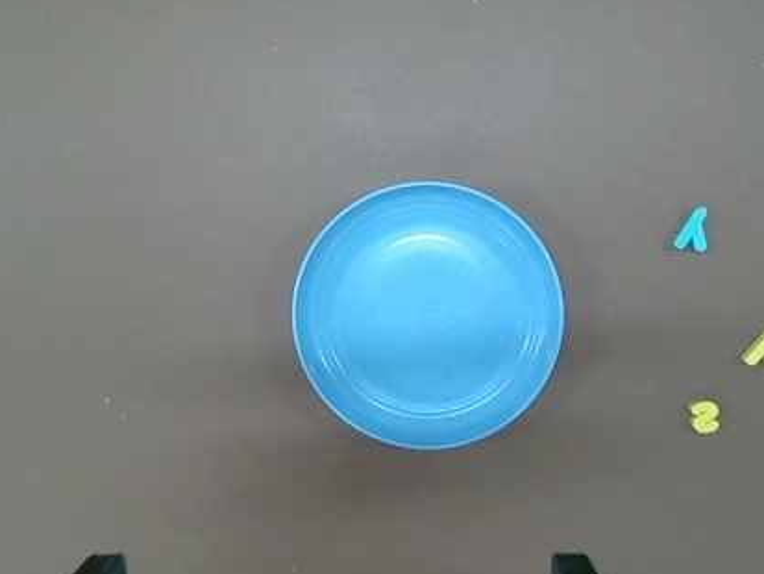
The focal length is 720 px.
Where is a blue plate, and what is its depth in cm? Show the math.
Pixel: (428, 291)
Opposite edges: (332, 220), (522, 410)
Size in the image = √((522 - 332)² + (410 - 220)²) = 269 px
Real size ≈ 19.8 cm
Depth = focal length · real size / size in the image = 720 · 19.8 / 269 = 53.0 cm
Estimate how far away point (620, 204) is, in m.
0.531
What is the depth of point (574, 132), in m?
0.526
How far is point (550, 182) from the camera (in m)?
0.531
